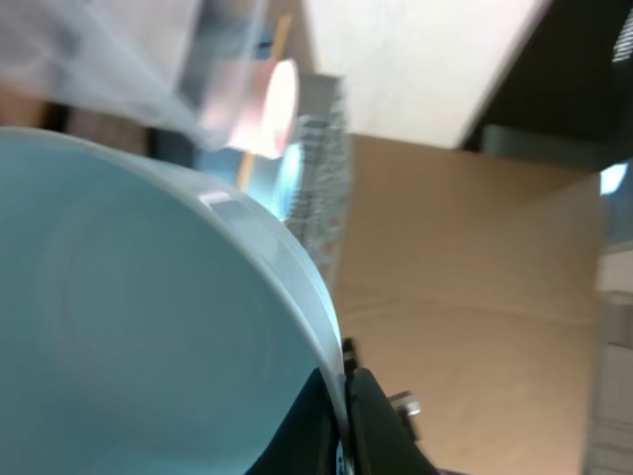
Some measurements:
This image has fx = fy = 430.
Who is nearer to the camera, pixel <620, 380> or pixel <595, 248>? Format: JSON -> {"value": "pixel <595, 248>"}
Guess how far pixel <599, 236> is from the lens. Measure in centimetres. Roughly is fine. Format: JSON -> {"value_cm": 106}
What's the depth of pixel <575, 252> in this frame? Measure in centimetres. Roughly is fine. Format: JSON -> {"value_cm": 106}
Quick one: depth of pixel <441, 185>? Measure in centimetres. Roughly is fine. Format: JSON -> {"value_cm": 114}
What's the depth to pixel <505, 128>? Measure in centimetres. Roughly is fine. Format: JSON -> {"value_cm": 100}
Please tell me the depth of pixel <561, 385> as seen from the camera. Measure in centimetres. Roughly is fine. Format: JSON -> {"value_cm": 102}
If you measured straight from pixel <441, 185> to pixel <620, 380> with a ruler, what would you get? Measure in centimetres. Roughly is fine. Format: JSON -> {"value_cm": 202}
